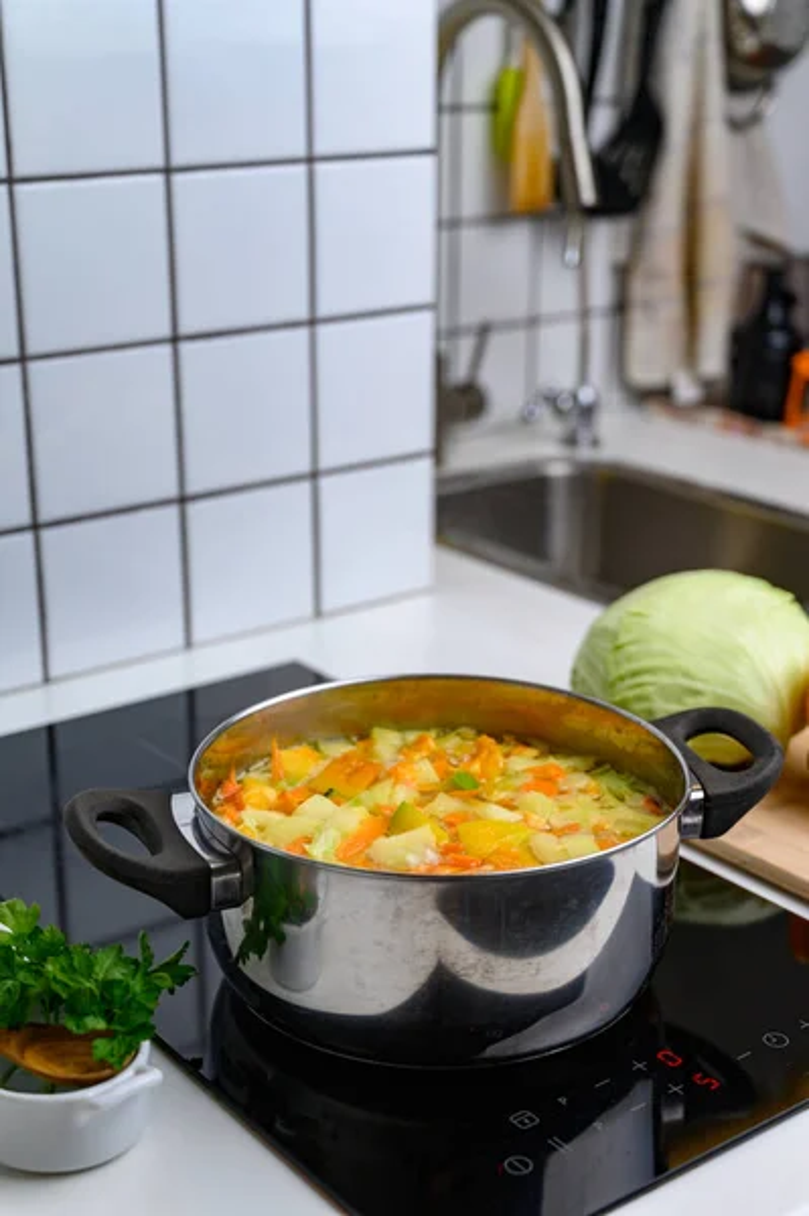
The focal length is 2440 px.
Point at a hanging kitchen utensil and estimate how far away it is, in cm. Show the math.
Position in the image: (532, 144)
Edge pixels: (528, 39), (532, 213)
Size in the image = √((532 − 528)² + (213 − 39)²) = 174 px
True size ≈ 15.7 cm
Depth = focal length × true size ÷ size in the image = 2440 × 15.7 ÷ 174 = 220.2 cm
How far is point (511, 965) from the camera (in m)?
1.142
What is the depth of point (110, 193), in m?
1.546
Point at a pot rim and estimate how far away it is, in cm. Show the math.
Position in the image: (402, 876)
Edge pixels: (191, 783), (698, 783)
Size in the image = 698 − 191 = 507 px
True size ≈ 24.2 cm
Depth = focal length × true size ÷ size in the image = 2440 × 24.2 ÷ 507 = 116.5 cm
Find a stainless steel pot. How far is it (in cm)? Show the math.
Position in the image: (430, 925)
Edge pixels: (102, 870), (771, 785)
Size in the image = √((771 − 102)² + (870 − 785)²) = 674 px
True size ≈ 32.0 cm
Depth = focal length × true size ÷ size in the image = 2440 × 32.0 ÷ 674 = 115.8 cm
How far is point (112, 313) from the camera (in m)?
1.574
